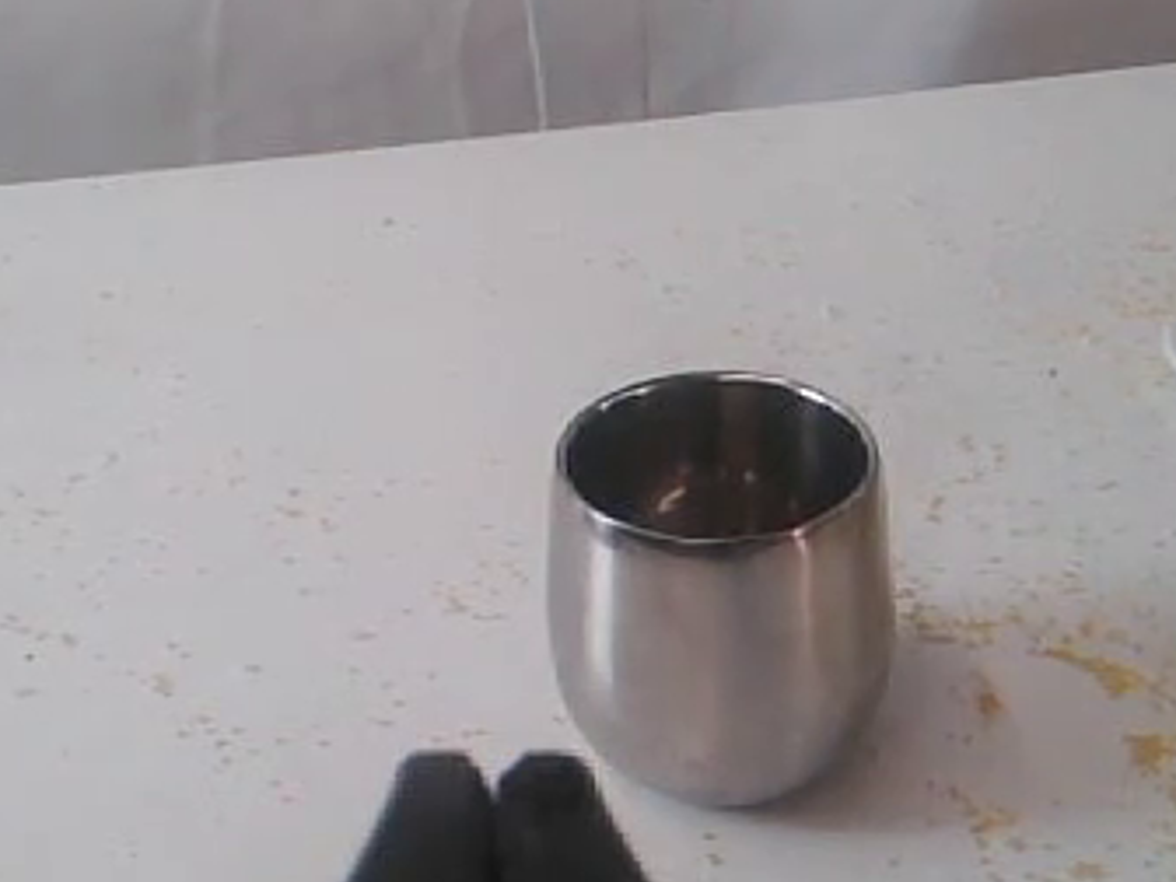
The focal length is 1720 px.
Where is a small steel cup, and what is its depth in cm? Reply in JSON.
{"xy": [719, 498], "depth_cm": 39.1}
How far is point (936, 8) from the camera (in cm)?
77.3
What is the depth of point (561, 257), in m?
0.619
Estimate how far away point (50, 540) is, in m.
0.480
